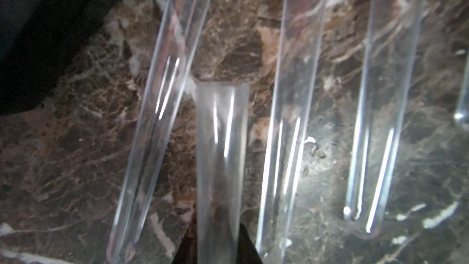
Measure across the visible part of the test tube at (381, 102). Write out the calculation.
Actual span ≈ 2.2 cm
Edges: (358, 99), (405, 106)
Span in pixels = √((405 − 358)² + (106 − 99)²) = 48 px
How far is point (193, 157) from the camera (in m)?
0.088
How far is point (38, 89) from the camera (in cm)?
7.6
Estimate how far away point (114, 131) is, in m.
0.086
